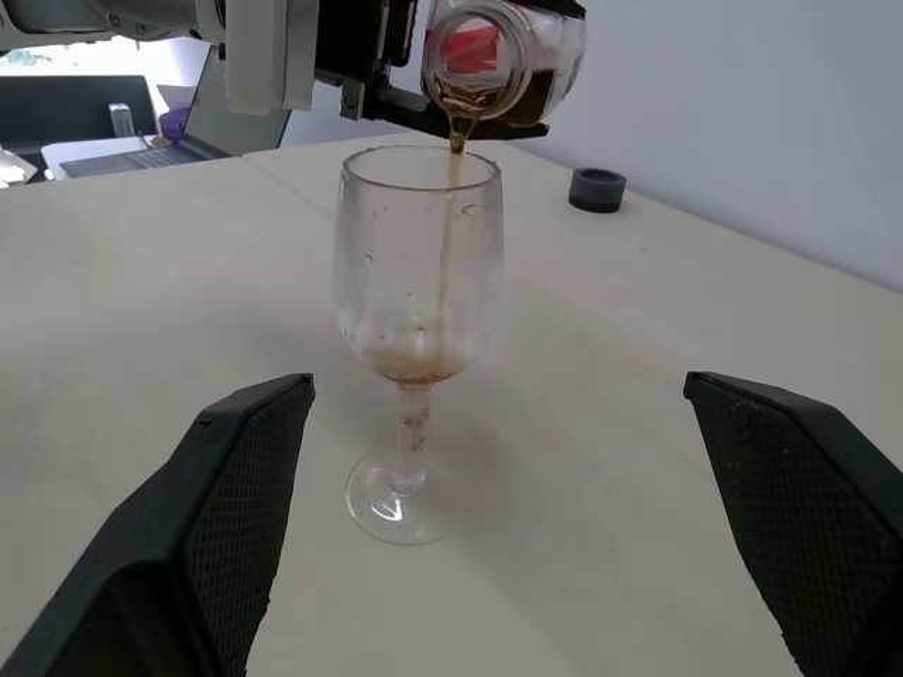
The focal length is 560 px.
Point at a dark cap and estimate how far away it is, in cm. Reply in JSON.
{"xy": [597, 188], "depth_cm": 66.8}
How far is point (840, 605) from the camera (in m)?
0.06
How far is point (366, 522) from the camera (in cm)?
29.5
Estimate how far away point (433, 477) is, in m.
0.32
